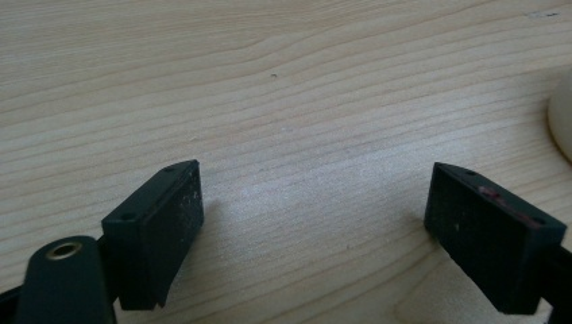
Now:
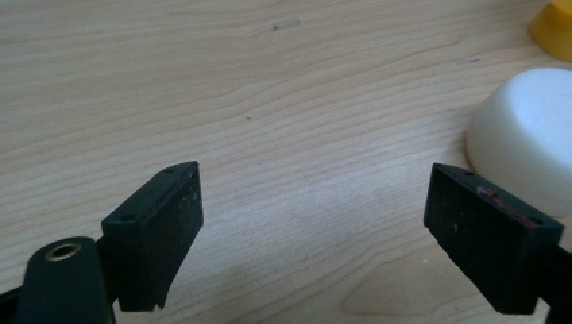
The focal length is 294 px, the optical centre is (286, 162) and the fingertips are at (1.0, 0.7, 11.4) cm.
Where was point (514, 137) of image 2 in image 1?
out of view
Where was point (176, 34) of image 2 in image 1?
out of view
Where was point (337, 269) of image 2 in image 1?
[388, 264]
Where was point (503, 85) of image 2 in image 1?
out of view
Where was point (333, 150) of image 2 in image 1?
[379, 117]
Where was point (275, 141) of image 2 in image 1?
[308, 103]
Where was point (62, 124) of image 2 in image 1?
[52, 76]
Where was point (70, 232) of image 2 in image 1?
[58, 205]
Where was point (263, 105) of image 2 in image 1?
[292, 61]
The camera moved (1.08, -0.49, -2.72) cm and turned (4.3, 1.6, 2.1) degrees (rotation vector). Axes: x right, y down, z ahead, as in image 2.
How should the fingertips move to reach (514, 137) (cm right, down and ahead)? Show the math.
Same point in image 1: out of view, so can't triangulate
Estimated depth ≈ 11.8 cm
Right of the camera = (x - centre x) · depth / focal length = (514 - 286) · 11.8 / 294 = 9.2 cm
Down from the camera = (y - centre y) · depth / focal length = (137 - 162) · 11.8 / 294 = -1.0 cm
Offset = (right, down, depth) - fingertips = (9.2, -1.0, 11.8) - (1.0, 0.7, 11.4) = (8.2, -1.7, 0.4) cm
Between the fingers? no
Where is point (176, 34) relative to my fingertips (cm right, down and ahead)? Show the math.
Same point in image 1: out of view, so can't triangulate
Estimated depth ≈ 20.6 cm
Right of the camera = (x - centre x) · depth / focal length = (176 - 286) · 20.6 / 294 = -7.7 cm
Down from the camera = (y - centre y) · depth / focal length = (34 - 162) · 20.6 / 294 = -9.0 cm
Offset = (right, down, depth) - fingertips = (-7.7, -9.0, 20.6) - (1.0, 0.7, 11.4) = (-8.7, -9.7, 9.2) cm
Between the fingers? no
